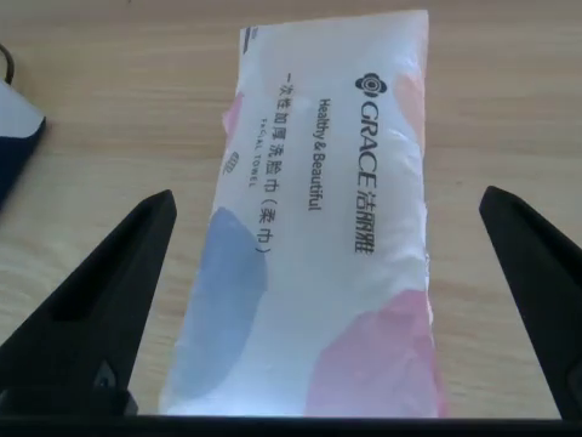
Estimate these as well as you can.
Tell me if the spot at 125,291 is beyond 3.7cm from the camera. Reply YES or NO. YES
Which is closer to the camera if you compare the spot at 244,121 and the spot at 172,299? spot at 244,121
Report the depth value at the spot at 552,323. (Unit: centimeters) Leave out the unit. 8.5
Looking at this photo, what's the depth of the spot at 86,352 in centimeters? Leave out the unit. 7.0
